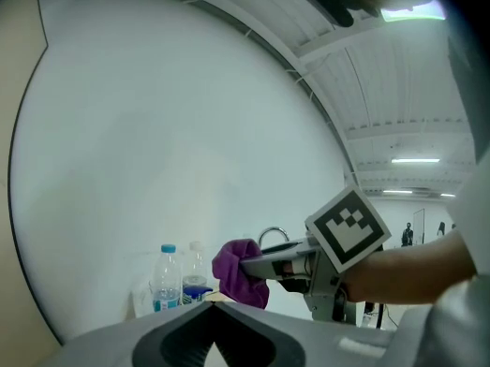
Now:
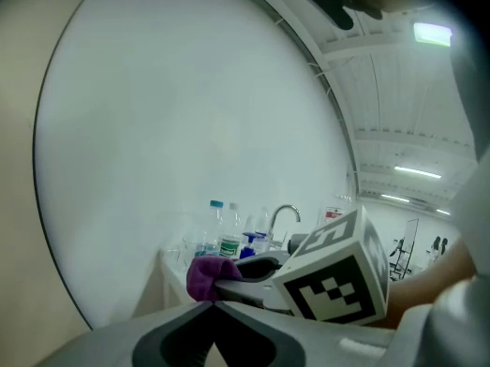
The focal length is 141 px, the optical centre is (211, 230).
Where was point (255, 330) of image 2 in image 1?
on the gripper
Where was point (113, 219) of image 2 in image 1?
[82, 264]
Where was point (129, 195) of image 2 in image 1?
[93, 240]
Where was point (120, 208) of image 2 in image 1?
[86, 253]
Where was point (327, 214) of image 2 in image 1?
hidden
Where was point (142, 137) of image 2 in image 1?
[100, 181]
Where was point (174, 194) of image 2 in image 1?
[139, 234]
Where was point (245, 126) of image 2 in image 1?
[214, 149]
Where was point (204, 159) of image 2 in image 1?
[169, 193]
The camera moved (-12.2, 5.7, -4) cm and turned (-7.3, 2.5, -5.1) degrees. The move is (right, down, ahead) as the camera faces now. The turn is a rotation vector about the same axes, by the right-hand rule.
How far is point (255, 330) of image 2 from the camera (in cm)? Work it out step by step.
Same point in image 1: it moves with the camera, so can't triangulate
Estimated depth ~ 6.1 cm
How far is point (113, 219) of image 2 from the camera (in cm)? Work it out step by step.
Same point in image 1: (82, 264)
Lens distortion: too large to triangulate
Estimated depth ~ 35.2 cm
